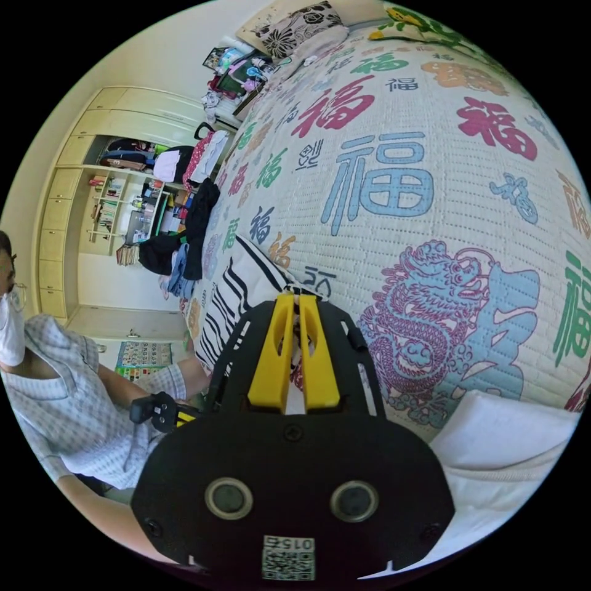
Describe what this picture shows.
A black gripper with yellow jaws is over a bed with a white quilt covered in colorful Chinese characters and a dragon design, with a person at the left and cluttered shelves and clothes behind.

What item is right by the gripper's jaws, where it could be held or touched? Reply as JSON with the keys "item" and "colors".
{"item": "striped cloth", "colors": ["black", "white"]}

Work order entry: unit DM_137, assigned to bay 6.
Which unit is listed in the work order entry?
DM_137

Which is the more faraway one, pixel (437, 322) or the striped t-shirt at (237, 295)?
The striped t-shirt at (237, 295)

Is it pixel (363, 273) or pixel (199, 252) that's farther from the camera?
Pixel (199, 252)

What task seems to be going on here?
Handling or folding clothes on a bed

Pixel (406, 358) and pixel (173, 204): which is further from the camera?
Pixel (173, 204)

Find the depth of pixel (339, 241). (Unit: m)
0.200 metres

